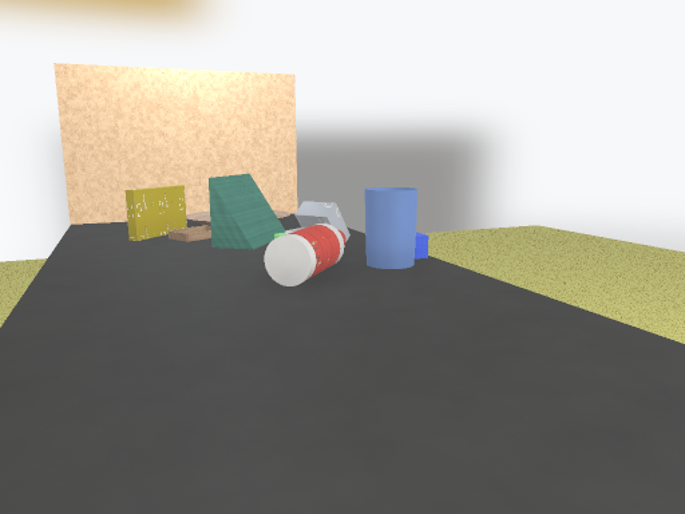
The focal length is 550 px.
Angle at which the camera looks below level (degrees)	11
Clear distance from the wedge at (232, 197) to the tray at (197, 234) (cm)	4
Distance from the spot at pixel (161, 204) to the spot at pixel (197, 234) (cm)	11
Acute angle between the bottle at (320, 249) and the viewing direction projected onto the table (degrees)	20
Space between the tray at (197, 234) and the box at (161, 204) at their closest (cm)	3
